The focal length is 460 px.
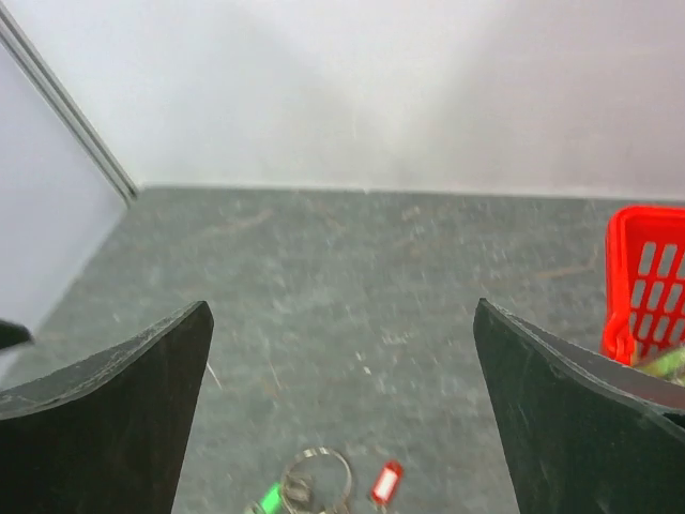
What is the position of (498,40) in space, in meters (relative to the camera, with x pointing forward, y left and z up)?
(0.602, -0.206, 0.286)

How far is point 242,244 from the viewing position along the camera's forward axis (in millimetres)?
832

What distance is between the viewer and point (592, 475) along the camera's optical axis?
3.10 inches

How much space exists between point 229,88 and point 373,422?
577mm

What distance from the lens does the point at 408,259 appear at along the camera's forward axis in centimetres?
72.7

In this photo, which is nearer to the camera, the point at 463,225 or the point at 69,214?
the point at 463,225

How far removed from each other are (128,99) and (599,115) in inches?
31.18

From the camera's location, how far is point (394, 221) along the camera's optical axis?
78.8 centimetres

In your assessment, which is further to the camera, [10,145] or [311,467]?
[10,145]

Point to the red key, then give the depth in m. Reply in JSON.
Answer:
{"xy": [386, 482], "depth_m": 0.522}

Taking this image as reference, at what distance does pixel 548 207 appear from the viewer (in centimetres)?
73.8

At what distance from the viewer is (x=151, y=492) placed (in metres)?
0.105

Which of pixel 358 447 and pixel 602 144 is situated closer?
pixel 358 447

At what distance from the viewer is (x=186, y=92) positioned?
2.643 ft

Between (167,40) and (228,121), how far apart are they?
0.159m

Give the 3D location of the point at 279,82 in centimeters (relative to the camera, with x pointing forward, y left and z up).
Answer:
(74.3, 10.0, 28.0)

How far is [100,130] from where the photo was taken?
0.938 m

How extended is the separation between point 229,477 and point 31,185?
65.6 centimetres
